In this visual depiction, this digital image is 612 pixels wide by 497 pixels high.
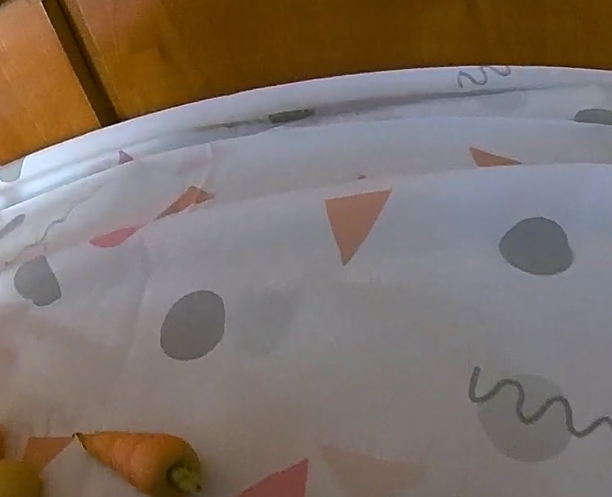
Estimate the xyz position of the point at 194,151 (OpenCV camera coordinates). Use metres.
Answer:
(-0.068, -0.062, 0.301)

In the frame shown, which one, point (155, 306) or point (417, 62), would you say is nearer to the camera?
point (155, 306)

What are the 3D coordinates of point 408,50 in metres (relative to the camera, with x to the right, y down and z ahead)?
(0.063, -0.131, 0.299)

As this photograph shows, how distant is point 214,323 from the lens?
0.624 ft

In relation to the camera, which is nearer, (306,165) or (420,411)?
(420,411)

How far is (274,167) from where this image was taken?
0.267m

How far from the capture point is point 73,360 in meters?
0.196

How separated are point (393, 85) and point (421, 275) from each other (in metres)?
0.157

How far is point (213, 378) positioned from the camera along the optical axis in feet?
0.561

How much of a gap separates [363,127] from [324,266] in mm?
117

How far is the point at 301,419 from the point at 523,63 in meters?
0.265

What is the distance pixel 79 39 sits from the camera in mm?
316

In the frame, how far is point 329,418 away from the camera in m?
0.148

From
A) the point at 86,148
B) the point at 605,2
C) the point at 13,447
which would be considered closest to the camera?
the point at 13,447

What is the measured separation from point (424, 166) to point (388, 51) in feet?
0.346

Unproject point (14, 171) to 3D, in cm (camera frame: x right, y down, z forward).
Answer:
(-22.3, -7.3, 34.0)

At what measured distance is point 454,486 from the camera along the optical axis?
12.1 cm

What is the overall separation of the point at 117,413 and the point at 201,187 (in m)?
0.144

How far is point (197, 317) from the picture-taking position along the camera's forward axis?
19.5cm

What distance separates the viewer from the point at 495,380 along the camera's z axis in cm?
14.4

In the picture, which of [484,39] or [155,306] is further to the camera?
[484,39]

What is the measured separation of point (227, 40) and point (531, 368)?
273mm

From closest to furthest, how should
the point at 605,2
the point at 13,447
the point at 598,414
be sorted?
the point at 598,414, the point at 13,447, the point at 605,2
